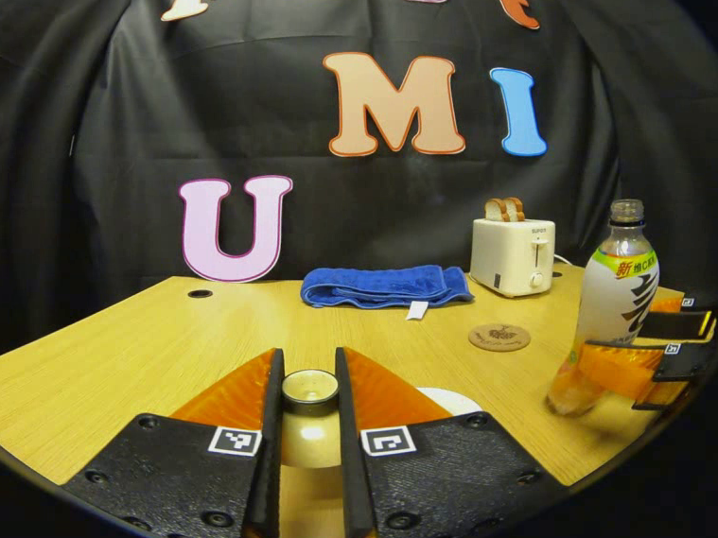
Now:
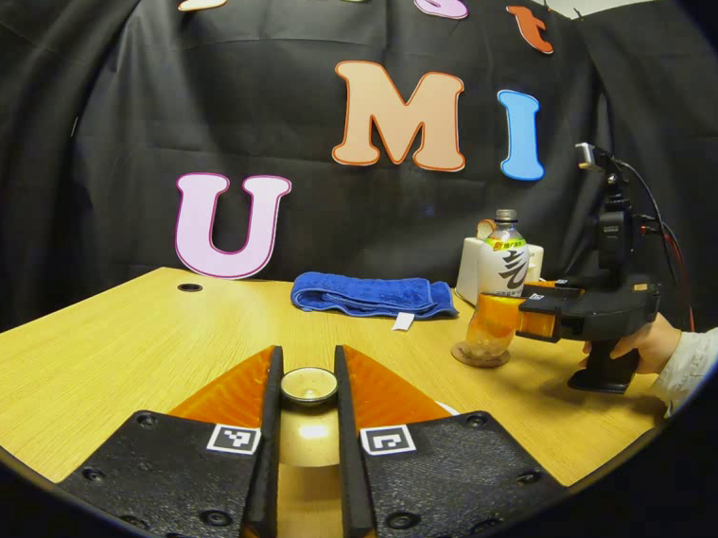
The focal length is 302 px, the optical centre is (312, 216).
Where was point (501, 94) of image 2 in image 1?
[493, 72]
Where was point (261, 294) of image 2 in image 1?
[271, 294]
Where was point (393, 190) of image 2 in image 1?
[395, 178]
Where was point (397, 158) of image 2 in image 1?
[396, 145]
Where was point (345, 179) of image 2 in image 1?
[346, 171]
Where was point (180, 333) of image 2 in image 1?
[190, 338]
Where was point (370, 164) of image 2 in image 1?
[369, 154]
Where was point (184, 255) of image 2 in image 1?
[193, 262]
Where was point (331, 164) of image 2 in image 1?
[330, 158]
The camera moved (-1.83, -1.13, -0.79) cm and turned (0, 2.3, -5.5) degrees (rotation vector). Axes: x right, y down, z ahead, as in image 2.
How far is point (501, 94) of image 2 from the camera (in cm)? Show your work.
In image 1: (493, 72)
Lens distortion: too large to triangulate
Estimated depth ≈ 70.2 cm
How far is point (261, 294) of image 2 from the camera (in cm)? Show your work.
In image 1: (271, 294)
Lens distortion: too large to triangulate
Estimated depth ≈ 63.0 cm
